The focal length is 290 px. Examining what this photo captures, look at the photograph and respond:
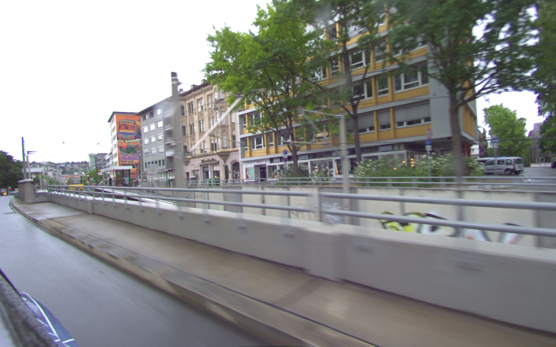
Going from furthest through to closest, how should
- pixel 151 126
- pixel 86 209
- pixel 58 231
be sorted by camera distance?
pixel 151 126
pixel 86 209
pixel 58 231

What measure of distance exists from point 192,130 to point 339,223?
44714 millimetres

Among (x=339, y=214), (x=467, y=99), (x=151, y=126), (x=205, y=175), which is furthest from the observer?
(x=151, y=126)

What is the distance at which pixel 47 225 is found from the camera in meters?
8.45

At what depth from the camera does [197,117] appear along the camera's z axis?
169 ft

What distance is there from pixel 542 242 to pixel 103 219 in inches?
522

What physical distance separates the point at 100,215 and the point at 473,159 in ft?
69.5

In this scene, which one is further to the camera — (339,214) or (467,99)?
(467,99)

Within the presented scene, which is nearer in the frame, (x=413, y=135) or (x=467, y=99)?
(x=467, y=99)

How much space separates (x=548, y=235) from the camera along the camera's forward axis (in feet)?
27.5

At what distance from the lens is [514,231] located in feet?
29.2

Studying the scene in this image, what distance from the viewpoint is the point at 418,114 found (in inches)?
1020

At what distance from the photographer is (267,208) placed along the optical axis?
53.5ft

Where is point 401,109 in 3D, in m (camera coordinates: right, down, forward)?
(11.88, -5.69, 26.91)

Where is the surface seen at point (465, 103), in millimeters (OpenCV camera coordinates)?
(11807, -4137, 17805)

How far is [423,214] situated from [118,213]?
10301 millimetres

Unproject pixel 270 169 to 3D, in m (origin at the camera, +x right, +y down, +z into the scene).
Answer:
(-0.46, -0.35, 39.76)

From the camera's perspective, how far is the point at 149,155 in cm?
6619

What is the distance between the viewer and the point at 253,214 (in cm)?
1717

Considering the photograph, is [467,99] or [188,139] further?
[188,139]

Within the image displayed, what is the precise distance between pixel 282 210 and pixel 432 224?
7.31 metres

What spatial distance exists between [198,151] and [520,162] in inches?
1764

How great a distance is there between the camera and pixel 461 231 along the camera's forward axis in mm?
9831
